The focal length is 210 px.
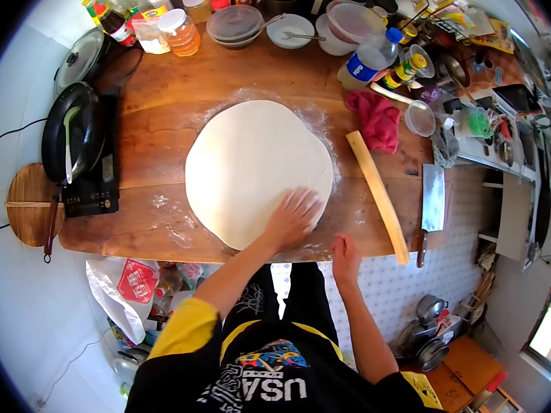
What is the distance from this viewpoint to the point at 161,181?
509mm

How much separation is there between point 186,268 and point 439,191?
1.232 metres

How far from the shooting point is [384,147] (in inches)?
19.76

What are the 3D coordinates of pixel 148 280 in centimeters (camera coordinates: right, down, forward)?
(-57.5, 32.6, 78.7)

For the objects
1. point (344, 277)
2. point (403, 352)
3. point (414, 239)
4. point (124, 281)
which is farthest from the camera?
point (403, 352)

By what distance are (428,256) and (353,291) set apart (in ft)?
4.507

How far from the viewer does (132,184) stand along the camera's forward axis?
50.5 centimetres

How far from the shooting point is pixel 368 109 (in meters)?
0.492

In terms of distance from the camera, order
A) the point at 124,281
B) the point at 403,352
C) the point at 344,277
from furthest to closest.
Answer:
the point at 403,352
the point at 124,281
the point at 344,277

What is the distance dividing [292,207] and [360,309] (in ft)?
0.935

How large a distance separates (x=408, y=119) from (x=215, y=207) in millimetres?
592

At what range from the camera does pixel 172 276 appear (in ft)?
3.507

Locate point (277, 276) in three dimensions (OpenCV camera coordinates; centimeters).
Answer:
(1.2, 44.4, 129.1)

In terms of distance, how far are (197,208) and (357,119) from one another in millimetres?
481

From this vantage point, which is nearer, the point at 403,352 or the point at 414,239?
the point at 414,239

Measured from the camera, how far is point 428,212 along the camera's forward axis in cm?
55.7

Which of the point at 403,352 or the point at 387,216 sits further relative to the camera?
the point at 403,352

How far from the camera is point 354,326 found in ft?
1.181

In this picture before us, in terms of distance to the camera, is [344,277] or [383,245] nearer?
[344,277]

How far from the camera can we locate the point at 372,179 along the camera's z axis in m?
0.503

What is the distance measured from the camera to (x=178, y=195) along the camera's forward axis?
51.9 cm

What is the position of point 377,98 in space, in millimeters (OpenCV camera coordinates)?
(281, -307, 490)

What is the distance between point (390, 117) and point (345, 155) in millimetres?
194
